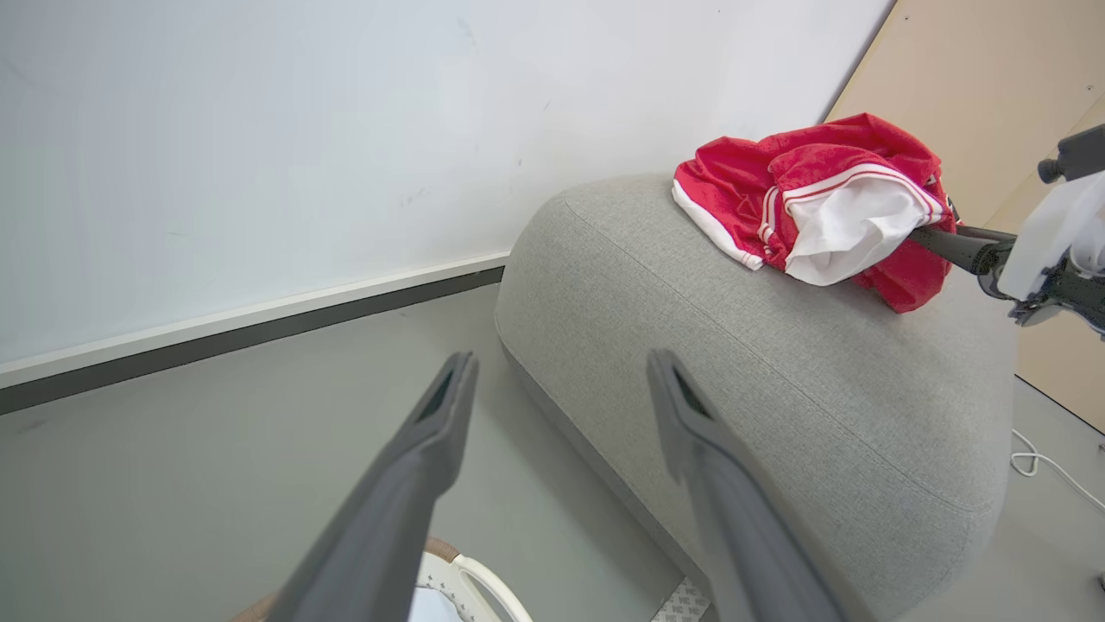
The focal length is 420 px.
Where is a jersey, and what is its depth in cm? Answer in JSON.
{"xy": [811, 173], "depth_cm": 41.3}
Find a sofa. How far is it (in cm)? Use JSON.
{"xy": [777, 371], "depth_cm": 36.3}
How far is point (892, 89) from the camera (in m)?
1.190
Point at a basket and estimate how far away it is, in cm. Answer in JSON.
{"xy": [466, 574], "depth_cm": 35.4}
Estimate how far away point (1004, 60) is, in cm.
97.6
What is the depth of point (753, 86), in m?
1.020
